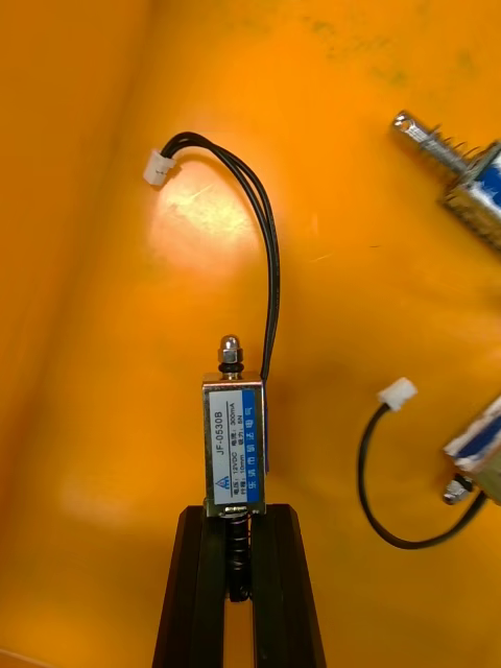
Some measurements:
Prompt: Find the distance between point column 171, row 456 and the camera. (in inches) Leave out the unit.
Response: 4.7

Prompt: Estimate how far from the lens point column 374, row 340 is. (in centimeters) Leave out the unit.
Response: 11.7

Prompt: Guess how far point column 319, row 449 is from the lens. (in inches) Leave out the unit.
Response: 4.7

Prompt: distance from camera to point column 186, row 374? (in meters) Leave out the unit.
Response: 0.118

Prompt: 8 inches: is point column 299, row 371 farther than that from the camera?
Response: no

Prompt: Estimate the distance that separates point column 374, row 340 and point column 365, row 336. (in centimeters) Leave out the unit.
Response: 0.3

